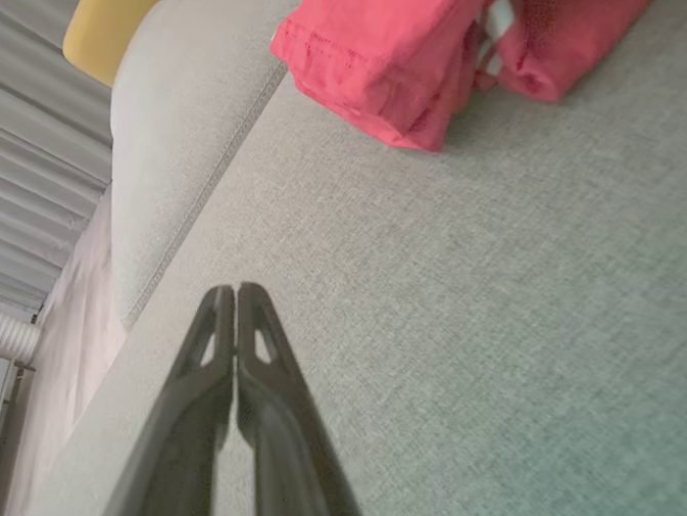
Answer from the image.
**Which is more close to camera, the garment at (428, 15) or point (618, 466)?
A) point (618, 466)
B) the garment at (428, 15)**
A

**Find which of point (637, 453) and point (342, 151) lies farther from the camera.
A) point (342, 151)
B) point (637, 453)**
A

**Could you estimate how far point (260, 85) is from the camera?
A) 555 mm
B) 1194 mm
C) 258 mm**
A

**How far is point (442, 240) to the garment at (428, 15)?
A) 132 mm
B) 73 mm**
B

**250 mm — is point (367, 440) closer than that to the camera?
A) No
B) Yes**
B

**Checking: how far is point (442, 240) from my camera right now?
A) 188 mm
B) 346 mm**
A

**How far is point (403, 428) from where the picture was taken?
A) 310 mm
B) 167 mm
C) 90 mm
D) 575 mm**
B

